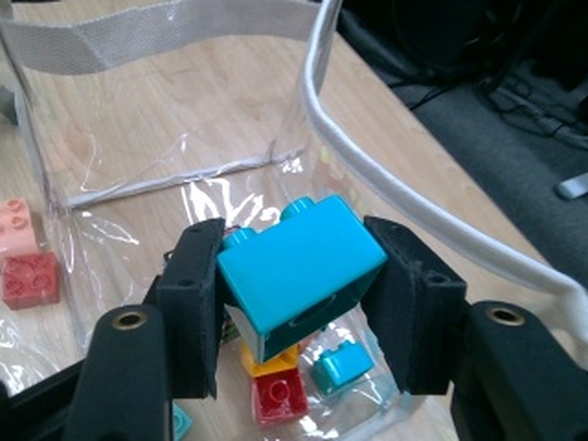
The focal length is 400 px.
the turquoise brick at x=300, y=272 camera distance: 3.2 inches
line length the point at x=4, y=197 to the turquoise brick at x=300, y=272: 12.6 inches
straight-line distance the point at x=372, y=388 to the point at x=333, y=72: 14.2 inches
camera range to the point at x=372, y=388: 11.5 inches
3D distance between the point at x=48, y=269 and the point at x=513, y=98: 77.8 inches
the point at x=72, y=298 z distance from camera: 10.7 inches
